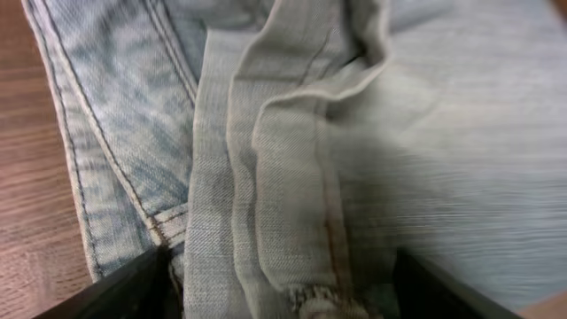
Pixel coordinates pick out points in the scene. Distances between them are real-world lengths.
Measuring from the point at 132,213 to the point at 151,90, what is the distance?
4.7cm

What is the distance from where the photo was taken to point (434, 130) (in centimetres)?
12.5

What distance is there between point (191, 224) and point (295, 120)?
0.174ft

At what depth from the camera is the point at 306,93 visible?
0.371 feet

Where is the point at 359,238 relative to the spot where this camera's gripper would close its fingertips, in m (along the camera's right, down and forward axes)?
(0.031, -0.003, 0.018)

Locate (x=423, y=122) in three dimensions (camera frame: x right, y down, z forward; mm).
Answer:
(61, -16, 125)

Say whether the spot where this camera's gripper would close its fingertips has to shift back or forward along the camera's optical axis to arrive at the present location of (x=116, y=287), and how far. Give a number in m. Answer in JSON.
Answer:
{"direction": "back", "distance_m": 0.028}

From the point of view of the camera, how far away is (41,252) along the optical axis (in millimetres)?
107

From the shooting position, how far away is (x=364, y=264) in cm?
11.1

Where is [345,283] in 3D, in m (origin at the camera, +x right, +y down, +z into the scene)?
(0.021, 0.042, 0.099)

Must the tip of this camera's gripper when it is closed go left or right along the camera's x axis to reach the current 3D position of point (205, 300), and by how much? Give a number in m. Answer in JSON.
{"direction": "left", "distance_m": 0.024}

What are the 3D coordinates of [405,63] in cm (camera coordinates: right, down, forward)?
(5.4, -4.3, 12.8)

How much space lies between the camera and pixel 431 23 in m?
0.136

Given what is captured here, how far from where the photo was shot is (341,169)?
0.385 feet

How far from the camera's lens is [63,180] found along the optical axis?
11.4cm

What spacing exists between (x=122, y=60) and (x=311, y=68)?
7.5cm

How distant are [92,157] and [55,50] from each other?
0.152ft

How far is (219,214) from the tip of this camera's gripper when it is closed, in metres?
0.026

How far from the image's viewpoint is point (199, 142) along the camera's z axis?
0.106m

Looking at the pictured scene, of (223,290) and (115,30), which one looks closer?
(223,290)

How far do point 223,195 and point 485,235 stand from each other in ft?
0.358

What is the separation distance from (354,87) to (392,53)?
30mm

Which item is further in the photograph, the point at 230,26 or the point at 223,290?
the point at 230,26

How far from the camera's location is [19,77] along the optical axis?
11.5 cm

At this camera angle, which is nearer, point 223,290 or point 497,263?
point 223,290
